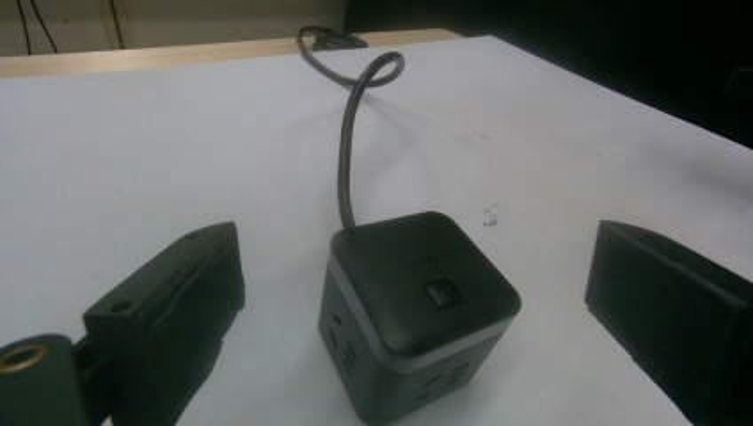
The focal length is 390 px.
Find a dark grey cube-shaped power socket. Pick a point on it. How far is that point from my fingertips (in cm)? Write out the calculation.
Where the fingertips would meet: at (409, 238), depth ≈ 11.4 cm
Dark grey cube-shaped power socket: at (421, 302), depth ≈ 13.5 cm
Forward = object depth - fingertip depth = 13.5 - 11.4 = 2.1 cm
Right of the fingertips ≈ 0.6 cm
Down from the fingertips ≈ 2.4 cm
Total distance = √(forward² + right² + down²) = √(2.1² + 0.6² + 2.4²) = 3.2 cm
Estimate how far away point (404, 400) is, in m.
0.146
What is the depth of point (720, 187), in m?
0.389
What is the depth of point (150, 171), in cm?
25.2
